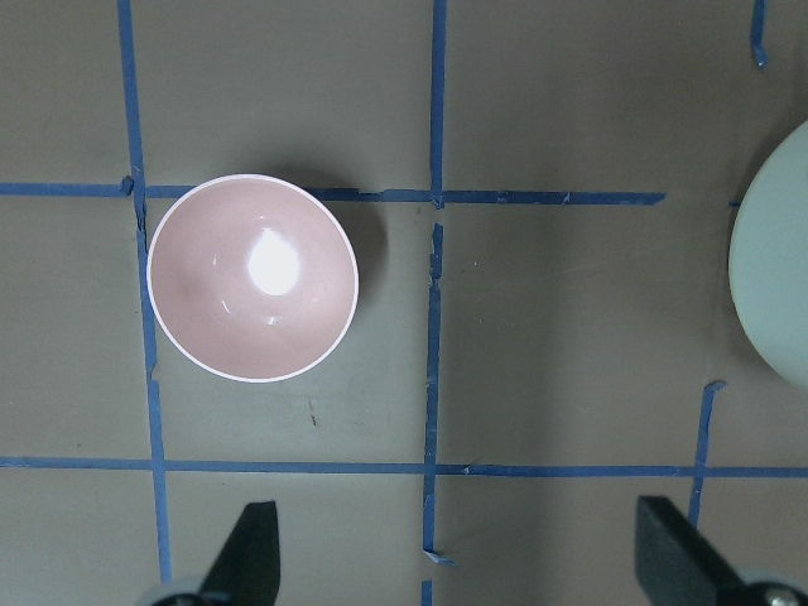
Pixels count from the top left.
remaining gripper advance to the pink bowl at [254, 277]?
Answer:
12.8 inches
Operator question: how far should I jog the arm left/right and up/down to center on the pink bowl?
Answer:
5.4 inches to the left / 1.8 inches up
